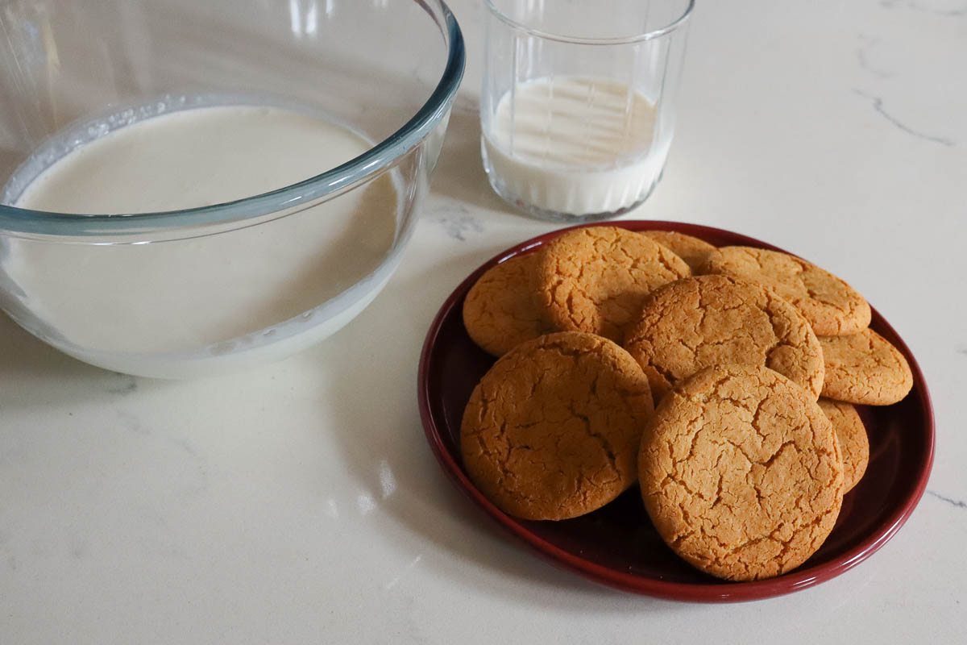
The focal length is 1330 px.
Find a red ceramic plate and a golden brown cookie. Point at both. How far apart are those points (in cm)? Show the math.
Red ceramic plate: pixel (627, 519), depth: about 45.9 cm
Golden brown cookie: pixel (740, 472), depth: about 44.2 cm
Gap across the image: about 4.1 cm
Depth gap = 45.9 - 44.2 = 1.7 cm
Straight-line distance = sqrt(gap across the image^2 + depth gap^2) = sqrt(4.1^2 + 1.7^2) = 4.4 cm
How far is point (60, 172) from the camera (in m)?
0.551
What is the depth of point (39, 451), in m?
0.491
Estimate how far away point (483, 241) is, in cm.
58.8
